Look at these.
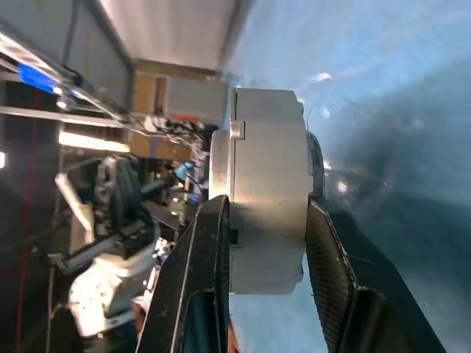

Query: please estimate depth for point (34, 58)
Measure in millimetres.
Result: About 492 mm.
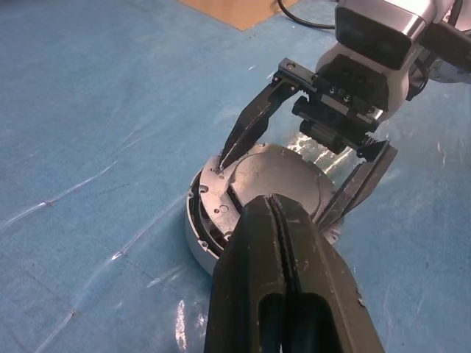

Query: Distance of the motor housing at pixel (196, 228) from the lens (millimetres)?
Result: Somewhere near 168 mm.
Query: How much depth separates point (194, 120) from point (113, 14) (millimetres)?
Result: That's about 106 mm.
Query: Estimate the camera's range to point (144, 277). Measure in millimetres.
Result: The depth is 170 mm.
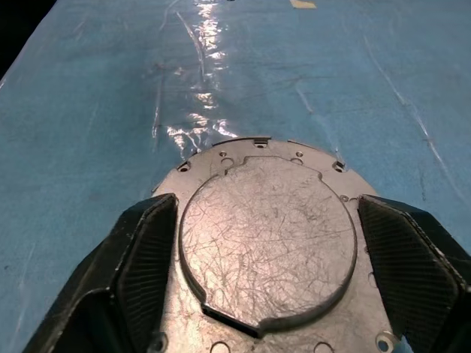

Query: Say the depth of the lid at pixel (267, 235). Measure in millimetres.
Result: 90 mm, roughly.
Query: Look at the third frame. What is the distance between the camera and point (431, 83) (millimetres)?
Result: Maybe 228 mm.
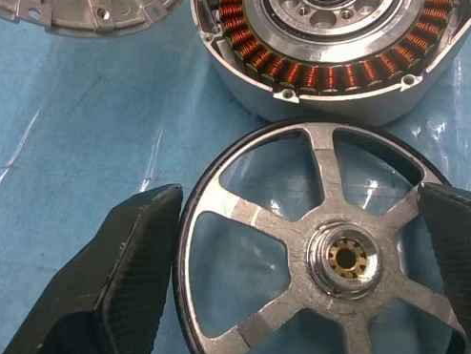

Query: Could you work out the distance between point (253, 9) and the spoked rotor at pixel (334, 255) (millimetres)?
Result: Roughly 84 mm in a straight line.
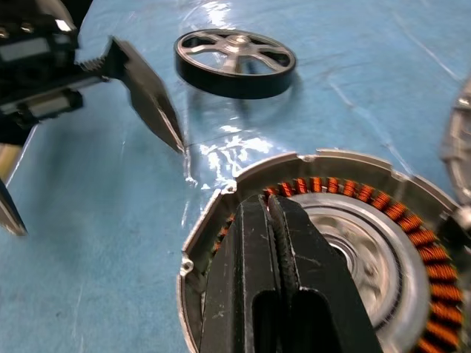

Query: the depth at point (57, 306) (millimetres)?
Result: 128 mm from the camera.
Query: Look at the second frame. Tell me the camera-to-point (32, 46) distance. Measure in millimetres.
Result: Depth: 299 mm.
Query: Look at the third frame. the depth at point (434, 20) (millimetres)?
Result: About 300 mm.
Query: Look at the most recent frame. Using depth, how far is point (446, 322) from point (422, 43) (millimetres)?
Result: Roughly 210 mm.
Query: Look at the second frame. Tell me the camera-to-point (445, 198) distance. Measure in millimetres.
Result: Around 271 mm.
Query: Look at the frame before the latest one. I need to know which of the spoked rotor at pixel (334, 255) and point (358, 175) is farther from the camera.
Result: Point (358, 175), I'd say.
